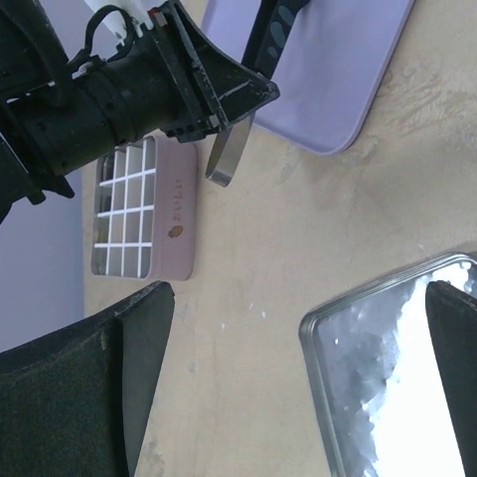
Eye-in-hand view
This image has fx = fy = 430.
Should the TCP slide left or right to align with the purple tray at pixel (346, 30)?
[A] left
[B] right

B

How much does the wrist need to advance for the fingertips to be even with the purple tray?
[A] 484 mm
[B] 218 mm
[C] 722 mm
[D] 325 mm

D

